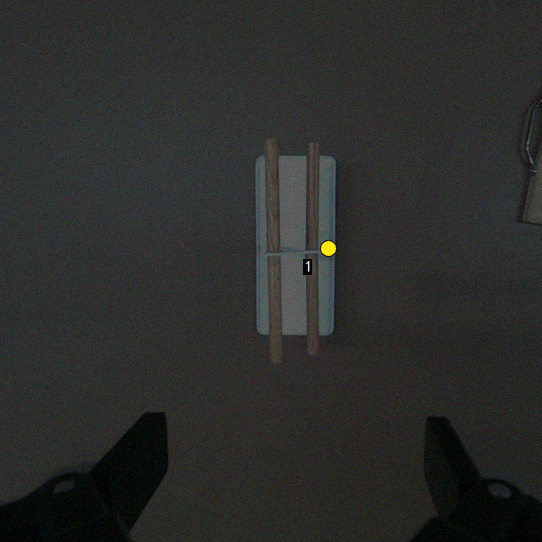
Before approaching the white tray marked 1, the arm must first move 0.015 m right and 0.061 m up.
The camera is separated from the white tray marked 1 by 0.587 m.
